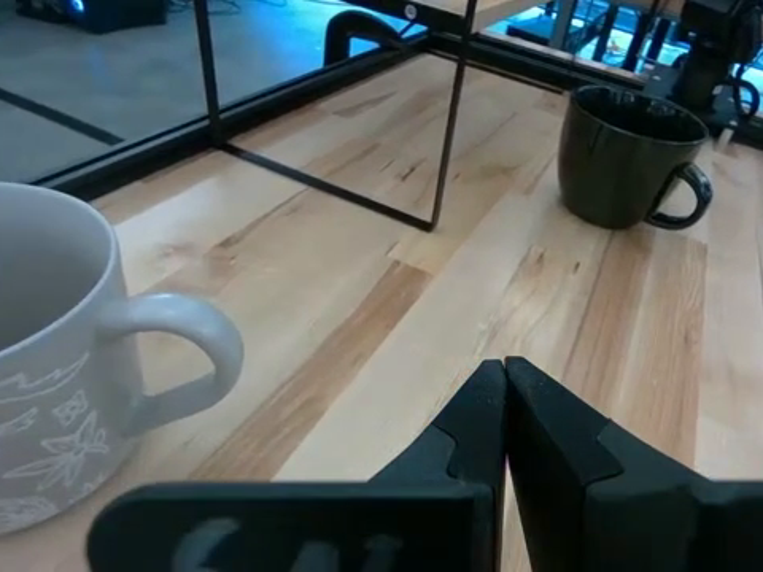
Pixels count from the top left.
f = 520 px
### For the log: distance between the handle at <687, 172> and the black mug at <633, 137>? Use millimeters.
My estimate is 60 millimetres.

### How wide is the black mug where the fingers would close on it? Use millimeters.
roughly 99 millimetres

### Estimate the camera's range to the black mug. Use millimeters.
The depth is 362 millimetres.

